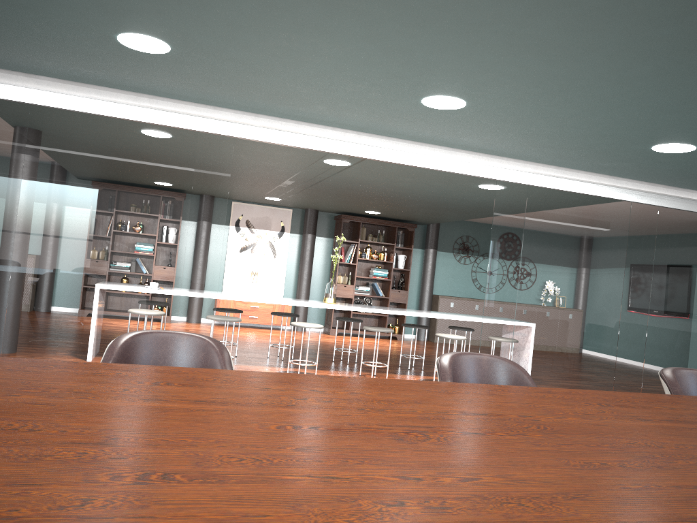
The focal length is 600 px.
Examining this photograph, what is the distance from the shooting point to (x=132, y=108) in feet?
12.9

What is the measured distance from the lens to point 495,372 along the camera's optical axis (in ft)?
8.09

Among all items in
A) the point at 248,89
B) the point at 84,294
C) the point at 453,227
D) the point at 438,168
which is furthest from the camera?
the point at 453,227

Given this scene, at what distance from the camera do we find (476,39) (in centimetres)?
245

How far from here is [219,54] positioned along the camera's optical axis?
2948 millimetres

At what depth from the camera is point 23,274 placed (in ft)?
12.4

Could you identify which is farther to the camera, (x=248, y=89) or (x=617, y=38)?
(x=248, y=89)

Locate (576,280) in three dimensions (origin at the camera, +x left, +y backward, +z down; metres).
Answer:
(-1.85, -4.89, 0.15)

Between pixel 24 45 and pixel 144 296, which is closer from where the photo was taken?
pixel 24 45

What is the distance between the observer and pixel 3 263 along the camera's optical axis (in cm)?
373

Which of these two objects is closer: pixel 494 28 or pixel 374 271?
pixel 494 28

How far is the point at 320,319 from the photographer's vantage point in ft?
33.8

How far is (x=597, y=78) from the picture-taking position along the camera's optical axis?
108 inches

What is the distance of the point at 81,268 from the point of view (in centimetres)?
386

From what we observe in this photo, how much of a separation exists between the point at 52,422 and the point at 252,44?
211 centimetres

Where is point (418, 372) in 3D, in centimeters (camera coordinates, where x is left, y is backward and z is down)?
(-80, -689, 126)

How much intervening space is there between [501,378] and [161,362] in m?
1.33

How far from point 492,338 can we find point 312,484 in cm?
396

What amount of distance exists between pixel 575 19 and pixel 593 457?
1.61 m

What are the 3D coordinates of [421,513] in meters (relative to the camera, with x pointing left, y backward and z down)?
(-0.10, -0.85, 0.36)

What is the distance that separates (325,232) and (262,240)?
3.56 ft

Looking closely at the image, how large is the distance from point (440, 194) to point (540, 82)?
13.0 feet

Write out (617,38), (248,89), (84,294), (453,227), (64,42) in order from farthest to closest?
(453,227)
(84,294)
(248,89)
(64,42)
(617,38)
